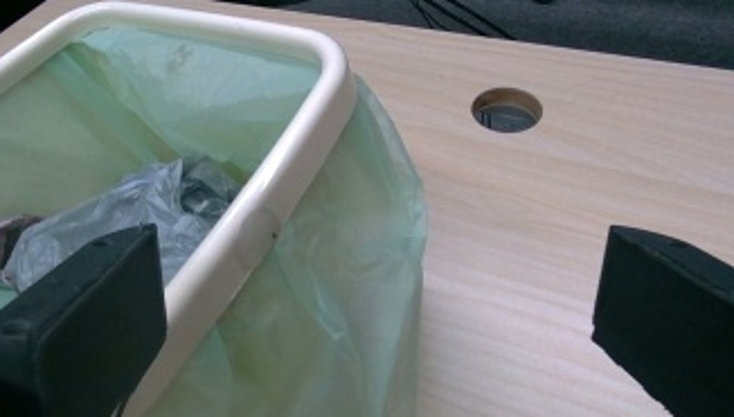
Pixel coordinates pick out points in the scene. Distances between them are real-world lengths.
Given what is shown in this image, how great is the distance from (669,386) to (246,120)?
16.1 centimetres

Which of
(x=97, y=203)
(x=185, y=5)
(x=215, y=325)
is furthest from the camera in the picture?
(x=185, y=5)

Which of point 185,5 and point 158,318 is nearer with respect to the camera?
point 158,318

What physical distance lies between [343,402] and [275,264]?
54 mm

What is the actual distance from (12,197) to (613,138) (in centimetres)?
35.5

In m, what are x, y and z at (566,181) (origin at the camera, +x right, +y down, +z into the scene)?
(0.127, -0.017, 0.321)

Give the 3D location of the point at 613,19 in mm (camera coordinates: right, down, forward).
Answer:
(716, -552, 1469)

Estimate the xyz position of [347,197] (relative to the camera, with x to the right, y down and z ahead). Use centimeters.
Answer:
(-0.8, -0.4, 19.2)

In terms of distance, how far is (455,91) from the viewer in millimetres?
385

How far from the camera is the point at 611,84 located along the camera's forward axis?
37.3 centimetres

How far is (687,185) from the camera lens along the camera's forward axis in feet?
1.02

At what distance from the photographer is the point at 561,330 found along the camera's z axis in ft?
0.86

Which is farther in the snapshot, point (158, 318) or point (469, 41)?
point (469, 41)

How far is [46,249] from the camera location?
0.576ft

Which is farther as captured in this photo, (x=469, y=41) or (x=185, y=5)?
(x=185, y=5)

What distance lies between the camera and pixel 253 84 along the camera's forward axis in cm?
18.8

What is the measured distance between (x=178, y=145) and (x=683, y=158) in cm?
30.6

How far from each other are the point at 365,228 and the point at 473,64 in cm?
25.2

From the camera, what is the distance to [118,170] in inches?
10.13

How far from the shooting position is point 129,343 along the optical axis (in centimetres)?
7.4

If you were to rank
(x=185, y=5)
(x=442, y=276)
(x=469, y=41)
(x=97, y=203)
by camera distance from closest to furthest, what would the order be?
1. (x=97, y=203)
2. (x=442, y=276)
3. (x=469, y=41)
4. (x=185, y=5)

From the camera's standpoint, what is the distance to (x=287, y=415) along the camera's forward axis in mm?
170

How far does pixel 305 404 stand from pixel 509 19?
1.56 m
